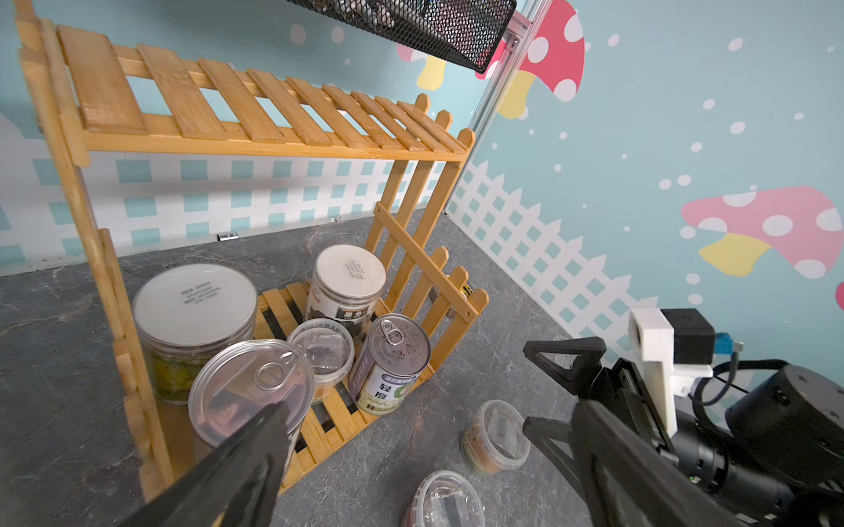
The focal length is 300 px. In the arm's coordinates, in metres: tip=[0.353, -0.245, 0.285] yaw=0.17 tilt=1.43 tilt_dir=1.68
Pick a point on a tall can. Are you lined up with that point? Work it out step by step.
Tall can: at (251, 387)
Where the gripper would land, going straight down: below the picture
Gap right in the picture ≈ -0.079 m
Gap up in the picture ≈ 0.068 m
Picture right, in the arm's axes = (cos(yaw), sin(yaw)) = (cos(0.17), sin(0.17)) = (0.986, 0.169)
Picture up, in the arm's axes = (-sin(yaw), cos(yaw)) = (-0.169, 0.986)
Move = gap right × picture right + gap up × picture up = -0.079 × (0.986, 0.169) + 0.068 × (-0.169, 0.986) = (-0.089, 0.054) m
Target = tip + move = (0.353, -0.245) + (-0.089, 0.054) = (0.264, -0.191) m
Distance to move = √((-0.089)² + 0.054²) = 0.104 m
Lined up (within 0.02 m)? 0.104 ≥ 0.02, so no
